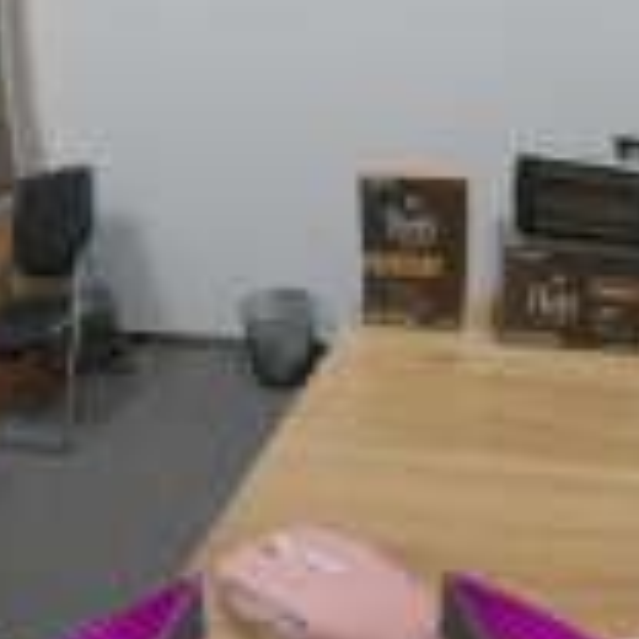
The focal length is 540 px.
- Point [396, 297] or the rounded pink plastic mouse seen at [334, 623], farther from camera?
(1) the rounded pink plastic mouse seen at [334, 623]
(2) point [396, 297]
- (2)
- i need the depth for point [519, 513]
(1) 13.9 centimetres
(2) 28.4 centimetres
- (2)
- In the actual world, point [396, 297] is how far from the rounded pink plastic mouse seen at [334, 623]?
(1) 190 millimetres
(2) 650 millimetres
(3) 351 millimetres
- (3)
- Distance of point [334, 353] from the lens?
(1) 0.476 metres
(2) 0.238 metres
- (1)
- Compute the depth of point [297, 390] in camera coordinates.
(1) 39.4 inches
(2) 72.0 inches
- (2)
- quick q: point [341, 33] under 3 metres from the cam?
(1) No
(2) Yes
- (2)
